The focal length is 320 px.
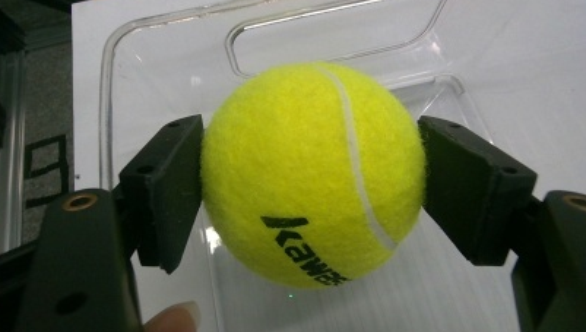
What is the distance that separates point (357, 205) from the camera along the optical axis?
0.261 feet

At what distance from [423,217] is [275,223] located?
9.7cm

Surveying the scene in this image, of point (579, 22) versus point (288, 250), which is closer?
point (288, 250)

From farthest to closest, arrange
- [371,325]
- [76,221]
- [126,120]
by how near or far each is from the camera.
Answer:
[126,120] > [371,325] > [76,221]

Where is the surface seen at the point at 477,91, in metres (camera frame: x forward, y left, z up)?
(0.172, -0.100, 0.041)

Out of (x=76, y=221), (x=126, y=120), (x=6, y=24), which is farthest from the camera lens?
(x=6, y=24)

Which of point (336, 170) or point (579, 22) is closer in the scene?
point (336, 170)

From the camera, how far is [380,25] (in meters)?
0.19

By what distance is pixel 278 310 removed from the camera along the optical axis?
0.14 meters

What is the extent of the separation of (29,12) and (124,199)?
1461mm

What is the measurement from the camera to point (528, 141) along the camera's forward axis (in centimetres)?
16.1

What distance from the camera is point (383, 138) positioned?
83mm

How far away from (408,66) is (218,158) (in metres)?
0.14

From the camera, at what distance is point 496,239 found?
81 mm

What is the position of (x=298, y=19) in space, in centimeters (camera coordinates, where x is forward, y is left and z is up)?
(19.5, -0.4, 9.0)

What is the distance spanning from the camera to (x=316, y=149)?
0.08m

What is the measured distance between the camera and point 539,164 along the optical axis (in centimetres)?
15.6

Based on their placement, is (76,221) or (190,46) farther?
(190,46)

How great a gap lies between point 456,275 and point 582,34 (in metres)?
0.16

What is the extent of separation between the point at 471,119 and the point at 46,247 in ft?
0.60

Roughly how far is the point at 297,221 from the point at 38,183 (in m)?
1.07

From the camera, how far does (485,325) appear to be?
0.441 ft

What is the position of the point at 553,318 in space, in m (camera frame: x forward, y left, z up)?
(0.061, -0.050, -0.029)
